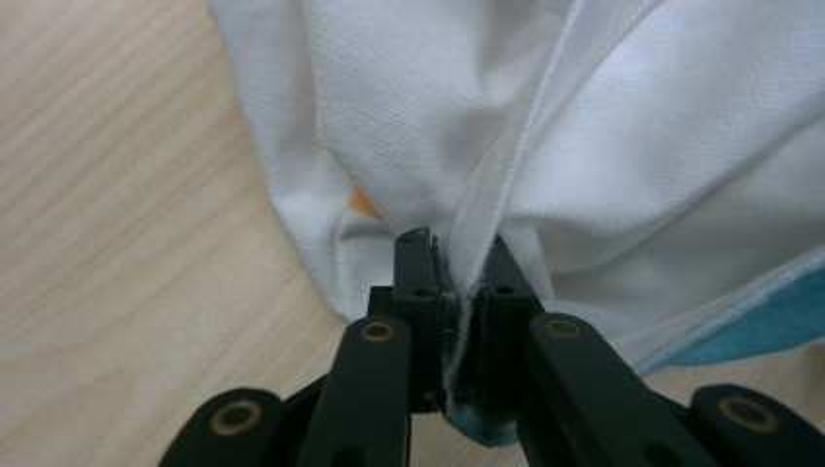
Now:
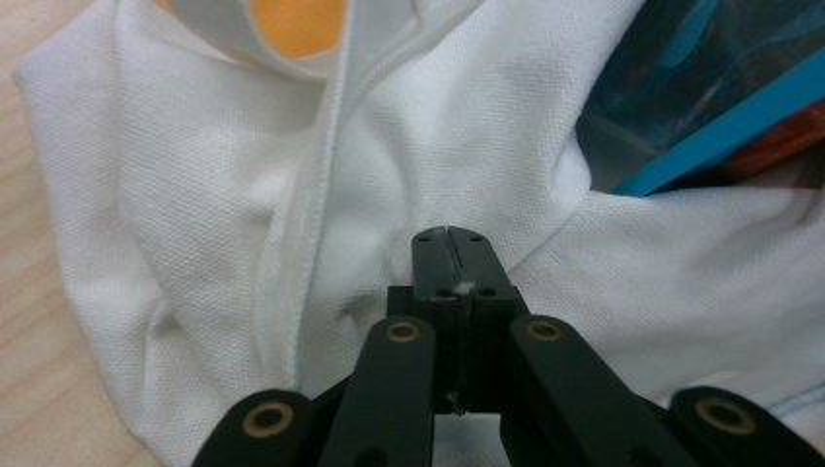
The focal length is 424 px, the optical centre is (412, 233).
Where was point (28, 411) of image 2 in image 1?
[241, 221]
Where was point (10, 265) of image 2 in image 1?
[201, 121]
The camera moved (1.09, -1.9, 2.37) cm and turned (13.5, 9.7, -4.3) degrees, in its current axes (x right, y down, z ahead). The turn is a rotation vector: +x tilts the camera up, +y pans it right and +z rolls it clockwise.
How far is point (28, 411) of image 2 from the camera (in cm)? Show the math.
Match in image 1: (241, 221)
Lens distortion: small
Without the rotation = (241, 221) rotated by (-13.5, -9.7, 4.3) degrees = (144, 309)
Parallax in x = 144 - 28 = 116 px
Pixels from centre = 144 - 412 = -268 px
Depth = (focal length * move right - pixels from centre * move ahead) / parallax = (424 * 1.09 - (-268) * 2.37) / 116 = (462.16 - (-635.16)) / 116 = 1097.32 / 116 = 9.5 cm
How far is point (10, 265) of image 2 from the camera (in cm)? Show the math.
Match in image 1: (201, 121)
Lens distortion: small
Without the rotation = (201, 121) rotated by (-13.5, -9.7, 4.3) degrees = (119, 198)
Parallax in x = 119 - 10 = 109 px
Pixels from centre = 119 - 412 = -293 px
Depth = (focal length * move right - pixels from centre * move ahead) / parallax = (424 * 1.09 - (-293) * 2.37) / 109 = (462.16 - (-694.41)) / 109 = 1156.57 / 109 = 10.6 cm
